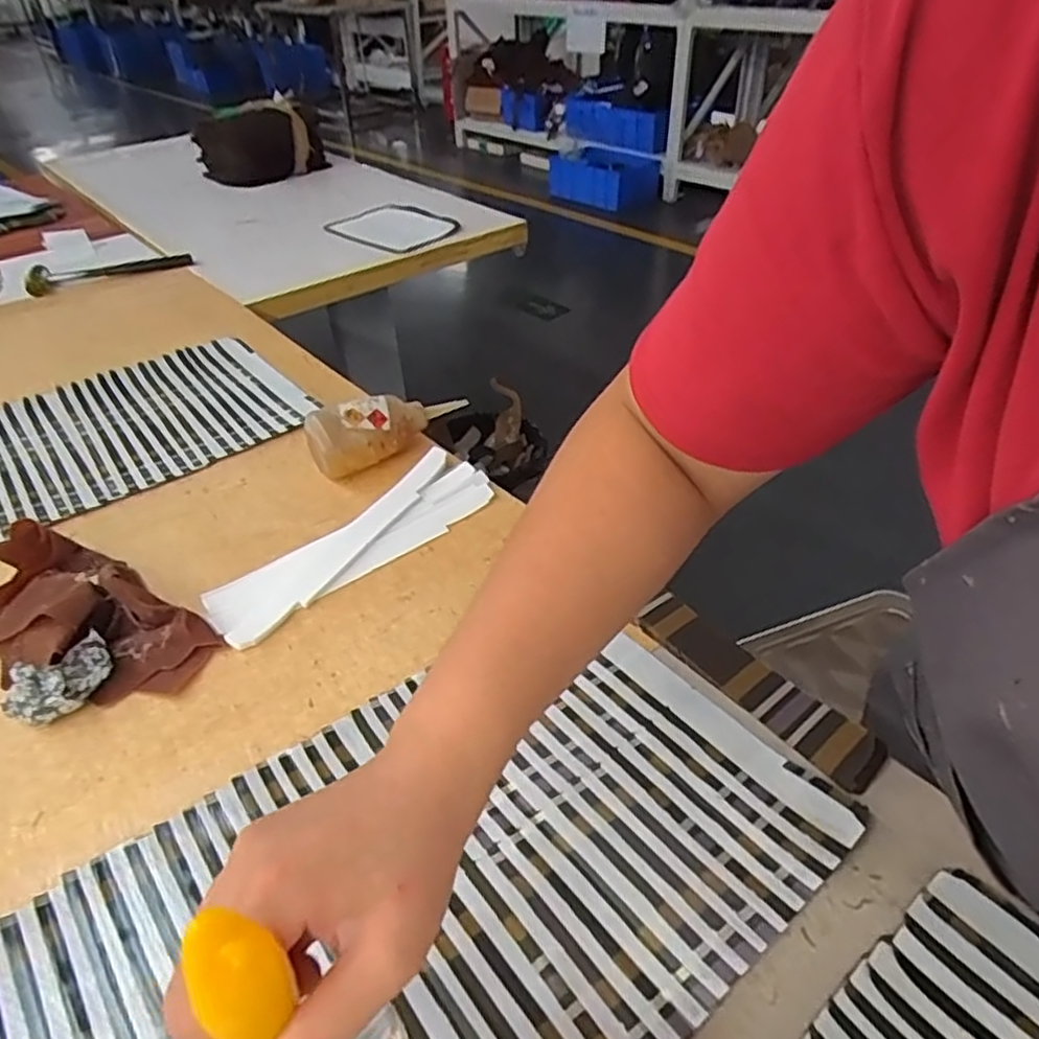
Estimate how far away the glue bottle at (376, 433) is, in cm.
72.6
